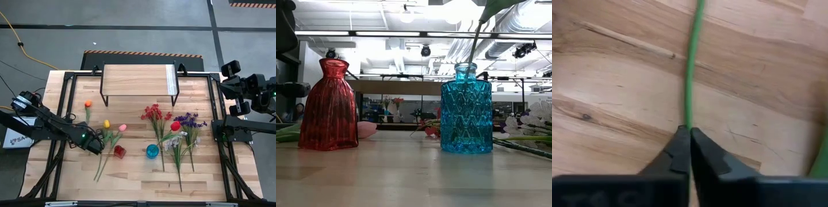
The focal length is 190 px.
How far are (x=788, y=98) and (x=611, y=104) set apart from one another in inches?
3.82

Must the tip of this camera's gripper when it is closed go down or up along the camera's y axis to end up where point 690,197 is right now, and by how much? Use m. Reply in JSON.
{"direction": "down", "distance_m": 0.033}

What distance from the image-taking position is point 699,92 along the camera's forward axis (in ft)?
0.335

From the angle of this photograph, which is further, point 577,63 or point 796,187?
point 577,63

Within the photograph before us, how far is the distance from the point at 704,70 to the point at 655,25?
0.115ft

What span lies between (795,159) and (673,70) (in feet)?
0.276

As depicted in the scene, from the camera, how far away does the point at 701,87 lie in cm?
10.2

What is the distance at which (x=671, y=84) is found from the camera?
0.101 m

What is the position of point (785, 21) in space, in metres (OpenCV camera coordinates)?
(0.051, -0.044, 0.103)

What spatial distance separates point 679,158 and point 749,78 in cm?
6.1

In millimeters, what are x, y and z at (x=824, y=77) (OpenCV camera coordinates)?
(73, -14, 107)

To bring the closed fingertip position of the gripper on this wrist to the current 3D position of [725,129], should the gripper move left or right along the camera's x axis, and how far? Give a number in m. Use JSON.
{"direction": "right", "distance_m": 0.019}

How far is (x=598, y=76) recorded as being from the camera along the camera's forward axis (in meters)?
0.098

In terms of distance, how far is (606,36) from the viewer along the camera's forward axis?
0.317ft

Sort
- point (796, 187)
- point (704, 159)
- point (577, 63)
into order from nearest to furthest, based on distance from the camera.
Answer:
point (796, 187), point (704, 159), point (577, 63)

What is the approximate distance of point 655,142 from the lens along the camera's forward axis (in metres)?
0.102

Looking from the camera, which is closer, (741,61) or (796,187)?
(796,187)

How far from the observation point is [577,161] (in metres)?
0.099

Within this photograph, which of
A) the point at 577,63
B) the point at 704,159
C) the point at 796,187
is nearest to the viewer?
the point at 796,187

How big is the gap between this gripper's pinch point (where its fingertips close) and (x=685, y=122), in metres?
0.013

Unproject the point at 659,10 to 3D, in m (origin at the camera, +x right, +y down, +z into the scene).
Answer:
(-0.017, -0.050, 0.098)

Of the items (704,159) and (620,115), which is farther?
(620,115)

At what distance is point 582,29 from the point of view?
0.096m

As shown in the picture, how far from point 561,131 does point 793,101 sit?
0.129 m

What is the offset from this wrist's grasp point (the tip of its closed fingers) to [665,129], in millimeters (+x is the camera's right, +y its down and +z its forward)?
(-14, -6, -8)

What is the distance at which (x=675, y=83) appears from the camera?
10.1cm

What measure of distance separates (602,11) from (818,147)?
0.457ft
